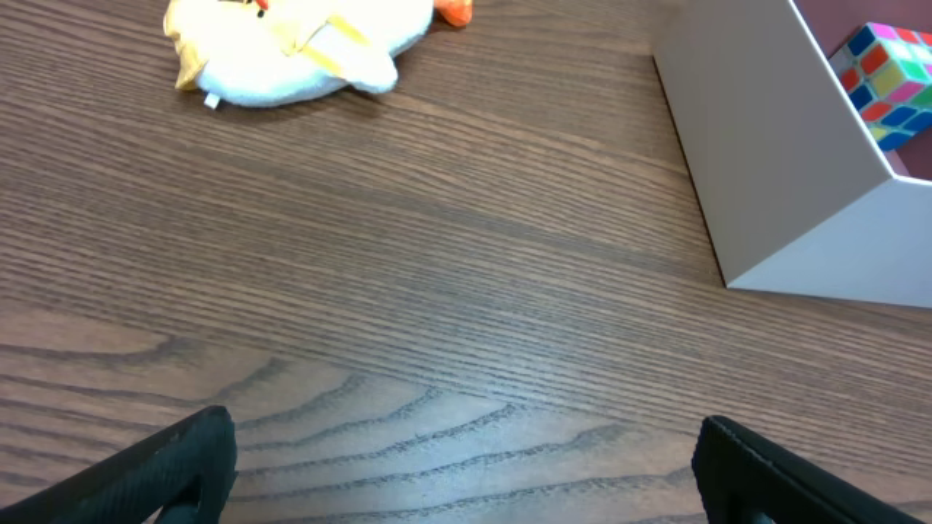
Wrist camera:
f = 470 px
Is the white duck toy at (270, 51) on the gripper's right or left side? Left
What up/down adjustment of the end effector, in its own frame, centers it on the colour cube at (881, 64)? Up by 5.5 cm
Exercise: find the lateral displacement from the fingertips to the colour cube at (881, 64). Right by 26.5 cm
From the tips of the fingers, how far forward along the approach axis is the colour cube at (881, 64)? 25.6 cm
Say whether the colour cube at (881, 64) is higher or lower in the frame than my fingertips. Higher
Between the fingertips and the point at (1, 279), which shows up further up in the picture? The point at (1, 279)
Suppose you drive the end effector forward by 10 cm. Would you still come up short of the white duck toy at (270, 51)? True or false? True
